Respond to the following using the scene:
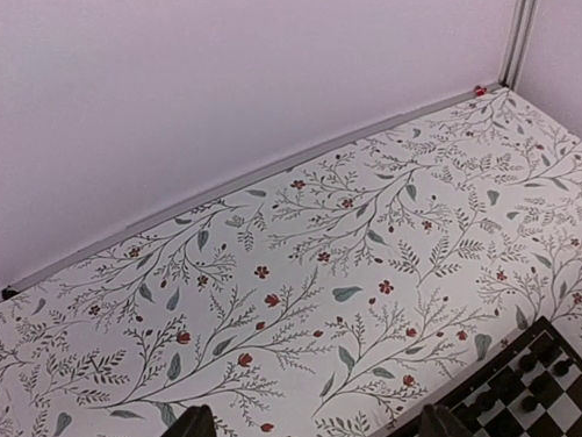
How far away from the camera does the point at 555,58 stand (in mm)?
599

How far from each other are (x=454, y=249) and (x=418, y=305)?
0.09 meters

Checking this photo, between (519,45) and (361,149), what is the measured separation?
0.43 m

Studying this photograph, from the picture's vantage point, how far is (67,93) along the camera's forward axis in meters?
0.38

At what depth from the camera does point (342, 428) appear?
32.9cm

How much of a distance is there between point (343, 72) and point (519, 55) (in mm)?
421

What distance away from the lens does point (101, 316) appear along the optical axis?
0.43m

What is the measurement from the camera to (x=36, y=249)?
47.9 centimetres

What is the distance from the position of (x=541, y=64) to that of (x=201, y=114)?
25.59 inches

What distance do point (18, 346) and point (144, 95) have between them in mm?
351

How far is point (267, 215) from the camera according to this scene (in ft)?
1.67

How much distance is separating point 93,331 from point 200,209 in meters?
0.21

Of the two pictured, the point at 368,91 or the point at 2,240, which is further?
the point at 368,91

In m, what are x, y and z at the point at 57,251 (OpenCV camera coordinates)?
(-0.333, 0.045, 0.499)

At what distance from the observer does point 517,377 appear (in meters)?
0.32

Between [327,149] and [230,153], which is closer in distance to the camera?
[230,153]

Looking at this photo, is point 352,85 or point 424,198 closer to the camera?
point 424,198

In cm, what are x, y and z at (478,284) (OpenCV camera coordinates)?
(21.3, 7.5, 41.4)

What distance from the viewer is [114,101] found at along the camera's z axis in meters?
0.42

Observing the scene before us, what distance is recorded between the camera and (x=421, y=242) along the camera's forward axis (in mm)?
460

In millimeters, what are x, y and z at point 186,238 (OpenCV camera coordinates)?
(-134, 26, 495)

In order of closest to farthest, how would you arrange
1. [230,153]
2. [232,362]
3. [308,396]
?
[308,396], [232,362], [230,153]

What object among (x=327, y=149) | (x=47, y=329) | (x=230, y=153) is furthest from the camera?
(x=327, y=149)
